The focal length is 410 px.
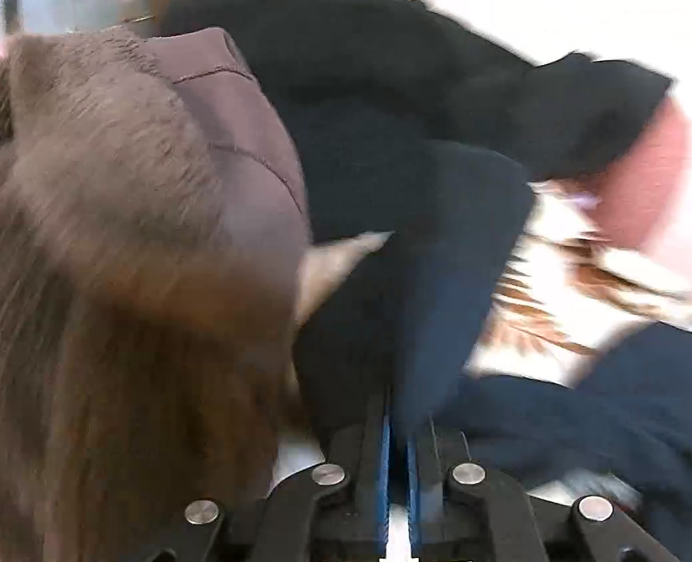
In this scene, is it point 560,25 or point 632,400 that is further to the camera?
point 560,25

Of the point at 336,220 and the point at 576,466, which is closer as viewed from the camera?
the point at 576,466

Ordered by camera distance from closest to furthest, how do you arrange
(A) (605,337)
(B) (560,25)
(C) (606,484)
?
1. (C) (606,484)
2. (A) (605,337)
3. (B) (560,25)

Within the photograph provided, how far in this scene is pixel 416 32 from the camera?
0.362 m

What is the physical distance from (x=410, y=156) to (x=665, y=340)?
12.14 inches

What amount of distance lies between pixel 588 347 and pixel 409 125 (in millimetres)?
262

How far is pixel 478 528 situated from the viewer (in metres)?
0.059

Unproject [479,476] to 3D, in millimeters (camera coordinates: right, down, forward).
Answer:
(25, 38, 70)

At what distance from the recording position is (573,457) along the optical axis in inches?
8.16

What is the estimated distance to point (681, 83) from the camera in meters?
0.422

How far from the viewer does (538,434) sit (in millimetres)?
212

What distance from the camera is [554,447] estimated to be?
0.680 feet

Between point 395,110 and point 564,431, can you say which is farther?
point 395,110

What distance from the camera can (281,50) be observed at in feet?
1.098

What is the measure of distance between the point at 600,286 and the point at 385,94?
287 millimetres

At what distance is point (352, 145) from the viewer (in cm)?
35.0

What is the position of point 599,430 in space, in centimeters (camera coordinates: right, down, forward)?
(16.5, 10.0, 22.1)

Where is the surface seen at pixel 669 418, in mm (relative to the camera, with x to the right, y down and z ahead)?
(253, 111, 239)

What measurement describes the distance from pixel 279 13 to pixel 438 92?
180 mm

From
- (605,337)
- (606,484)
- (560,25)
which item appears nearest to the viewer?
(606,484)

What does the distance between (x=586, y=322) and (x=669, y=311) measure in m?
0.138

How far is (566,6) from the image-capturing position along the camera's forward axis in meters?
0.472

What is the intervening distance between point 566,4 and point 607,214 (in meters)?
0.358
